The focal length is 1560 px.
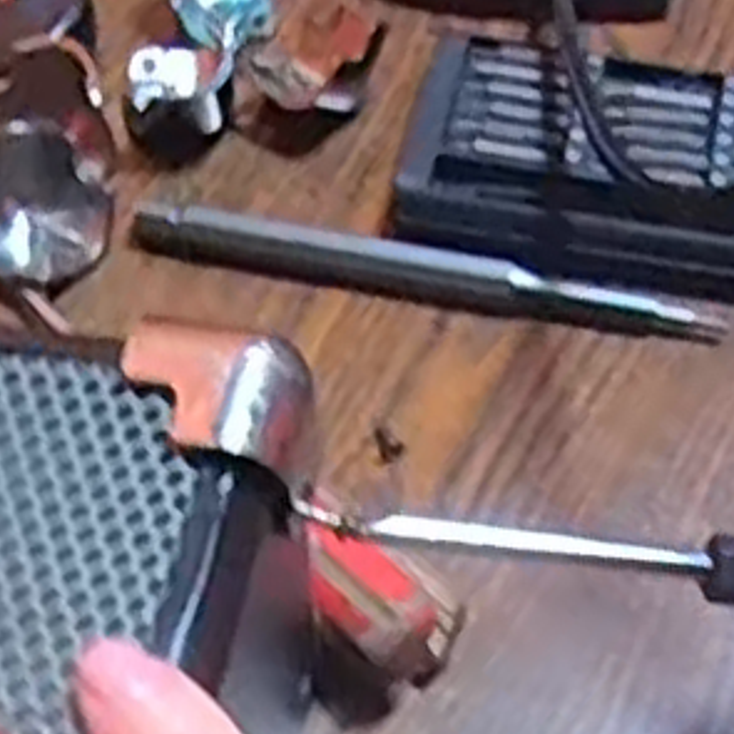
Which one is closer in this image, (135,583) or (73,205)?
(135,583)

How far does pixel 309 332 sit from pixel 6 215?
0.253ft

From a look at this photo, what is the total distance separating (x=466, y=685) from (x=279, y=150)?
0.512ft

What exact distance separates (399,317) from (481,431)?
0.038 meters

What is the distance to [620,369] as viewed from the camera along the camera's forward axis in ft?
1.170

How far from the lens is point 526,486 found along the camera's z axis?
0.337 meters

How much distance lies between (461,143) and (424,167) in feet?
0.038

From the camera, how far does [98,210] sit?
1.239 ft

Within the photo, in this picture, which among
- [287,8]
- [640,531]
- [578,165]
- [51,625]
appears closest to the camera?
[51,625]

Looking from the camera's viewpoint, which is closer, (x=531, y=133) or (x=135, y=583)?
(x=135, y=583)

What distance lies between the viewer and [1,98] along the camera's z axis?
0.387 metres

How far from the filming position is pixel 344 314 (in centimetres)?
36.6

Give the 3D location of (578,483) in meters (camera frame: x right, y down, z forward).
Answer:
(0.046, 0.025, 0.338)

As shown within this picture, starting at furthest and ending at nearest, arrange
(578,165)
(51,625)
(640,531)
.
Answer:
(578,165) > (640,531) > (51,625)

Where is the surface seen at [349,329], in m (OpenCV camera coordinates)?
(-0.004, -0.008, 0.363)

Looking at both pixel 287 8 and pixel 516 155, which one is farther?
pixel 287 8

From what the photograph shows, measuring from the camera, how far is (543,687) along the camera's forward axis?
30.7 cm

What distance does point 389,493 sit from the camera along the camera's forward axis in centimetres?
33.6

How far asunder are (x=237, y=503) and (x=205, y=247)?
0.528ft

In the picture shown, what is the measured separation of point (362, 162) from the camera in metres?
0.395

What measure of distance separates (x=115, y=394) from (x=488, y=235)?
0.511 feet

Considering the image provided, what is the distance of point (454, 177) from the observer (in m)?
0.377

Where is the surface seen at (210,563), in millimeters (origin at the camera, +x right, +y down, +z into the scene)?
(-21, 27, 214)
